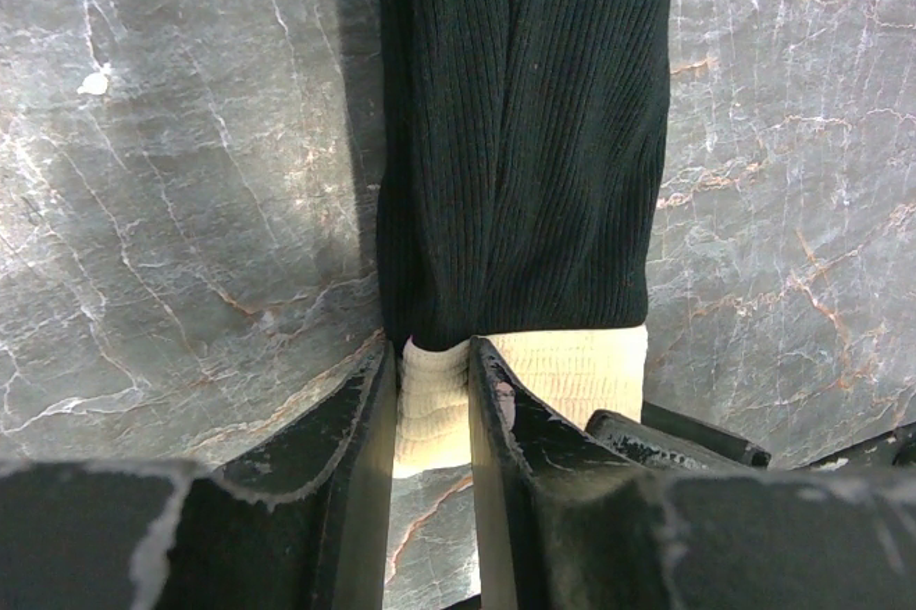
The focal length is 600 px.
The black cloth at (x=526, y=25) is on the left or the right of the end effector?
The lateral correction needed for the black cloth at (x=526, y=25) is to the right.
If the hand keeps moving straight where it points, how far until the fingertips are level with the black cloth at (x=526, y=25)?
Along where the gripper points, the separation between its tips and the black cloth at (x=526, y=25) is 1.8 inches.
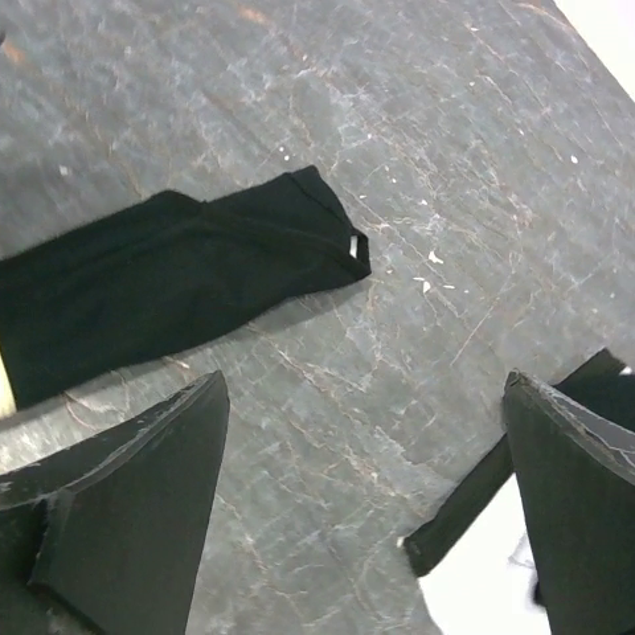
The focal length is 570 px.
The black cloth at (x=150, y=281) is on the left or the right of the end effector?
The lateral correction needed for the black cloth at (x=150, y=281) is to the left.
If the hand keeps moving straight where it points, how far until the fingertips are level with the black cloth at (x=150, y=281)?
Along where the gripper points, the separation between its tips and the black cloth at (x=150, y=281) is 4.0 inches.
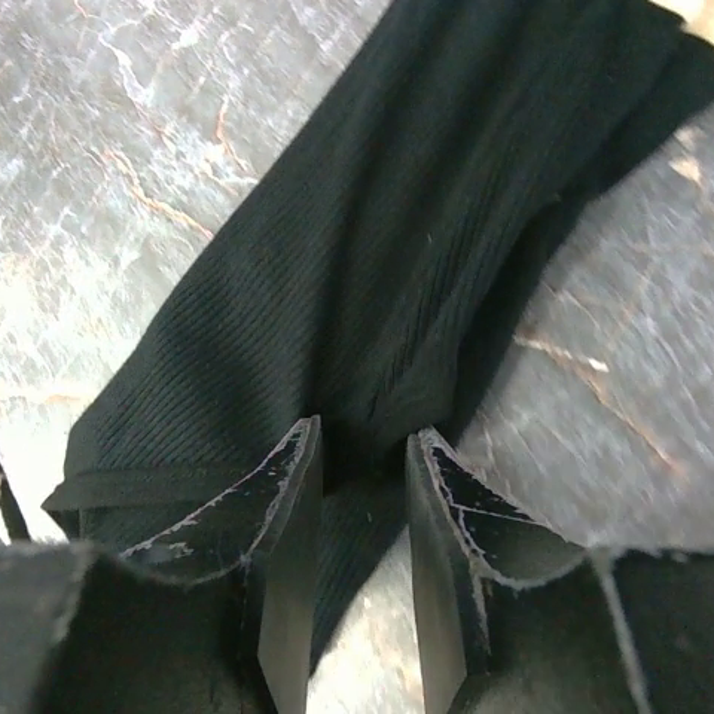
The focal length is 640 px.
If the hand keeps moving straight where it points, how far until the fingertips are level with the black cloth at (x=339, y=313)?
Along where the gripper points, the separation between its tips and the black cloth at (x=339, y=313) is 1.1 inches.
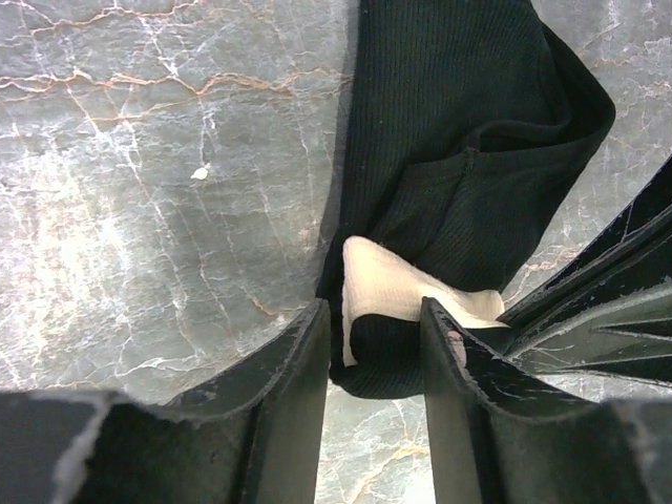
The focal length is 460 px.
If the hand keeps moving straight where it points, how far until the fingertips are level with the black ribbed cloth at (x=482, y=116)?
Along where the gripper points, the separation between its tips and the black ribbed cloth at (x=482, y=116) is 2.7 inches.
